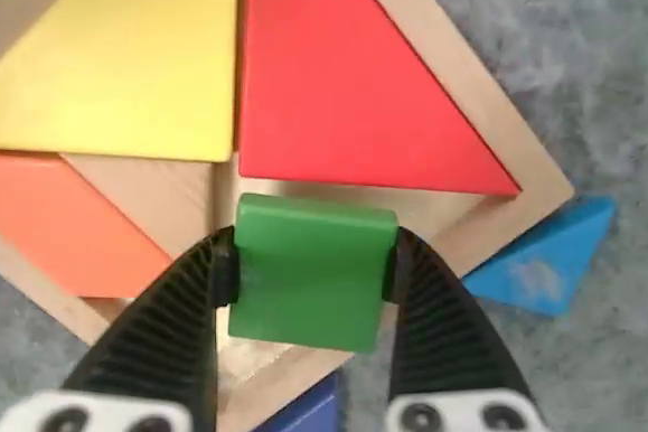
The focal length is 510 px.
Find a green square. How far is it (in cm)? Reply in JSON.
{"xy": [312, 255], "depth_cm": 11.0}
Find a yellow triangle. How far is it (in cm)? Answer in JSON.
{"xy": [123, 71], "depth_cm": 11.1}
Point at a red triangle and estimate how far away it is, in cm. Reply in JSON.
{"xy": [345, 106], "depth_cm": 11.5}
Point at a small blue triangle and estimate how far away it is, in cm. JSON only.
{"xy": [536, 274], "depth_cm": 13.7}
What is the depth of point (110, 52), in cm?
11.0
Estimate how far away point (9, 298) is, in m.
0.14
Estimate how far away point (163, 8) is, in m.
0.11
